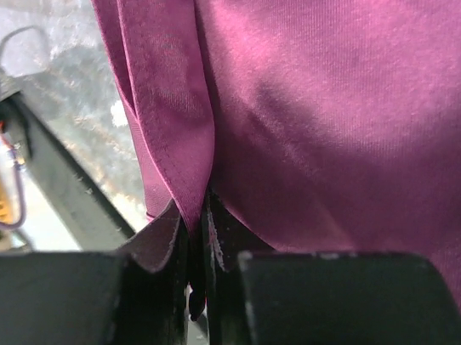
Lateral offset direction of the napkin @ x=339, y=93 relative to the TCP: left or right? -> right
